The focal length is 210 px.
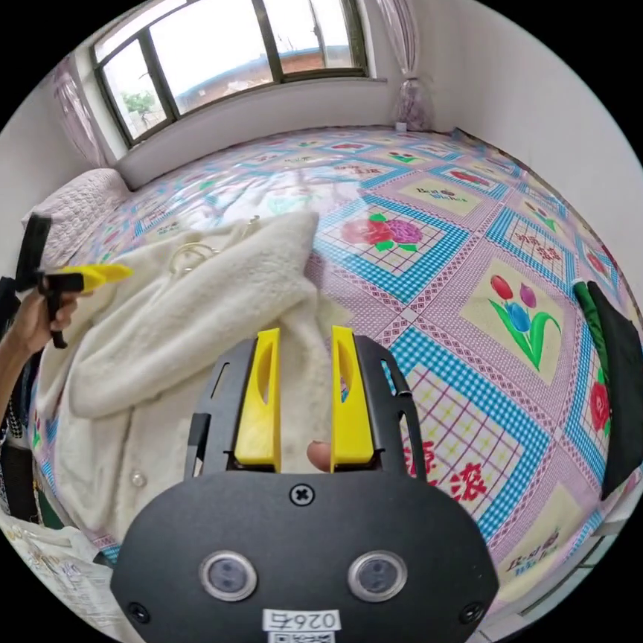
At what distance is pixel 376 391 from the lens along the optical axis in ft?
0.261

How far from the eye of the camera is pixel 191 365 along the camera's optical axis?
0.214 m

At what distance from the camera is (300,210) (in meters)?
0.422

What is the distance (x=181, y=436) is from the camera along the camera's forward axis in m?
0.178

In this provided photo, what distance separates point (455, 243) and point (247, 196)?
53.0 cm

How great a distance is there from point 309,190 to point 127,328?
1.680 feet

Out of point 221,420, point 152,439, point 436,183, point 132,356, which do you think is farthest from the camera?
point 436,183

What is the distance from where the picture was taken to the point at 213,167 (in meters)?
0.853

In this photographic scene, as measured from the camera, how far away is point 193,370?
215mm

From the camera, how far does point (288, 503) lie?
39mm

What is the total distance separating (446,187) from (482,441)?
605 millimetres

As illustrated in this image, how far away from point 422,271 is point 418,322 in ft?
0.311

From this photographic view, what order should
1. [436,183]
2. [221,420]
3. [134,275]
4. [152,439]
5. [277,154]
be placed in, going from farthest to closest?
1. [277,154]
2. [436,183]
3. [134,275]
4. [152,439]
5. [221,420]

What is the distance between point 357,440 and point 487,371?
0.234 meters

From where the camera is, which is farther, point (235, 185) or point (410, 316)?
point (235, 185)

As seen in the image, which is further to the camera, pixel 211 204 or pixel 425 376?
pixel 211 204

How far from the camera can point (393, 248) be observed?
0.327 m

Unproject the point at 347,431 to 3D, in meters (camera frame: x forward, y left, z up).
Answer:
(0.065, -0.009, -0.037)

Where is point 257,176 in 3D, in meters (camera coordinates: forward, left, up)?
(0.612, 0.215, 0.506)

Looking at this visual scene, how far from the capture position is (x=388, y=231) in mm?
355

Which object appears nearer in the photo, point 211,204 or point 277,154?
point 211,204

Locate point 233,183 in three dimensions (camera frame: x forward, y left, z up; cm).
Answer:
(61.6, 30.3, 49.5)

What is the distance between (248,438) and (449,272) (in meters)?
0.340
